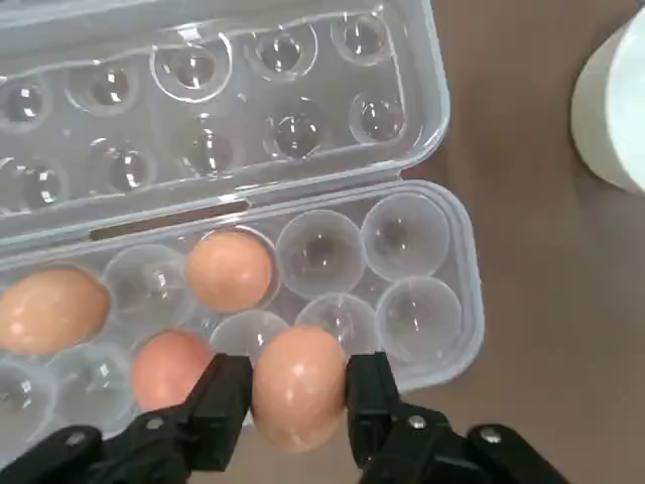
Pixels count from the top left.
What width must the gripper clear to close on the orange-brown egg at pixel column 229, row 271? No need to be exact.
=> 4 cm
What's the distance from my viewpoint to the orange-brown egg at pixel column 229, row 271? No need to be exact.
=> 19 cm
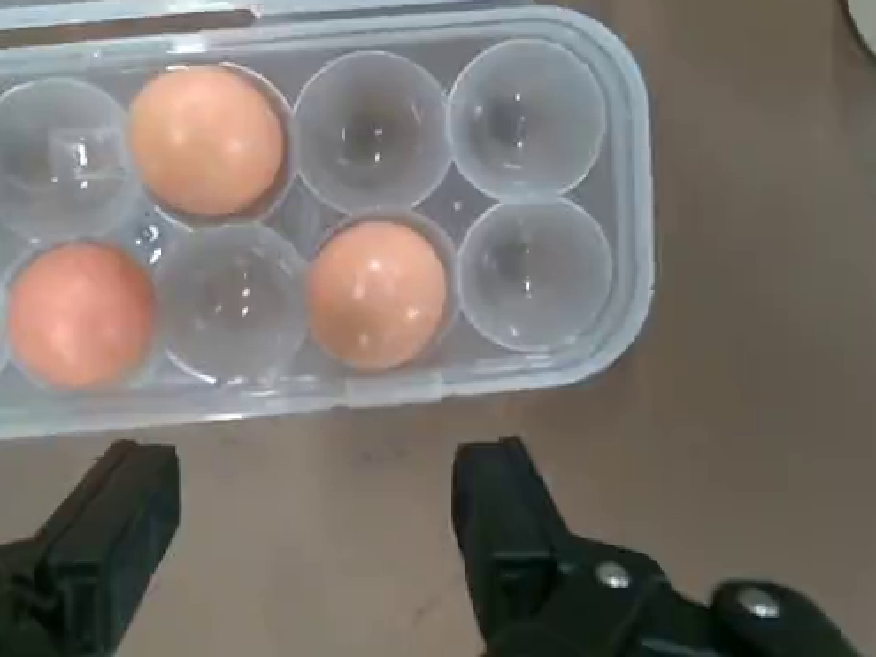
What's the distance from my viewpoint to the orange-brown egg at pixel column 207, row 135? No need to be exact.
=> 19 cm
